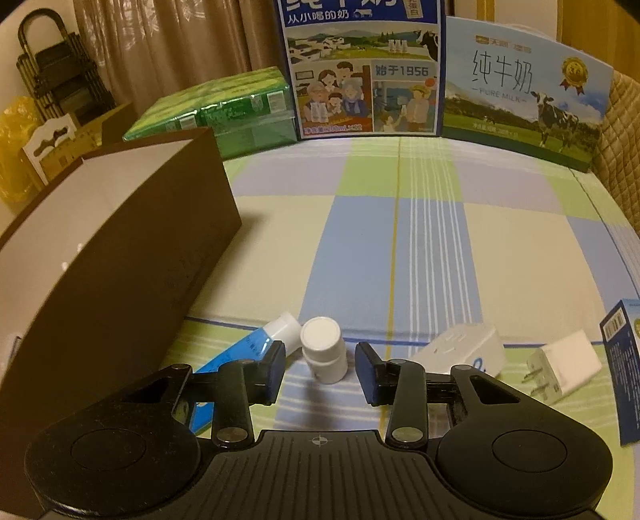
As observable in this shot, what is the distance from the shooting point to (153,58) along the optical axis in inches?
40.87

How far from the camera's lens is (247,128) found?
1.280 feet

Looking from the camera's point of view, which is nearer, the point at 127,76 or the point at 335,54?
the point at 335,54

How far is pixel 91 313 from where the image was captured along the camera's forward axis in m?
0.144

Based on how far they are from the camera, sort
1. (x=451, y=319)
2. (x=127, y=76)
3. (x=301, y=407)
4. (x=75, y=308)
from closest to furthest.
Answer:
(x=75, y=308), (x=301, y=407), (x=451, y=319), (x=127, y=76)

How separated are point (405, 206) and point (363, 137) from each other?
18.2 centimetres

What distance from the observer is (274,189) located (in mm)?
355

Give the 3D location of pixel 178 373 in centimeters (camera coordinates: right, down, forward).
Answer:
(-4.4, 3.0, 8.2)

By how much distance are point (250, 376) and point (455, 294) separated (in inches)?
7.60

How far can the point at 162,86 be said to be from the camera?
1170 mm

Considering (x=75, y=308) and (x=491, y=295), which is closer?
(x=75, y=308)

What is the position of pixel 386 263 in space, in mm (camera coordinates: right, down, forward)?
(58, -11, 260)

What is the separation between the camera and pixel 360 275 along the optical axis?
10.03 inches

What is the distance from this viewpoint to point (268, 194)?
349mm

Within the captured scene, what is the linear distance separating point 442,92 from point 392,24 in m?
0.126

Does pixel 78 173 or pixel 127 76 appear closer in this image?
pixel 78 173

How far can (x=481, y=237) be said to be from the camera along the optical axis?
0.874 feet

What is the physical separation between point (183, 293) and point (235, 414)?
7.86 inches

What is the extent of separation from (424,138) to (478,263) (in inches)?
10.18

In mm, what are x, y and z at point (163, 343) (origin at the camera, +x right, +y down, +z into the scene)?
(-130, 56, 218)

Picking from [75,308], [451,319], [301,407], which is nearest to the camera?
[75,308]

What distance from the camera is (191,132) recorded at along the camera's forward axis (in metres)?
0.237

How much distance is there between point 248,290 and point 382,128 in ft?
1.060
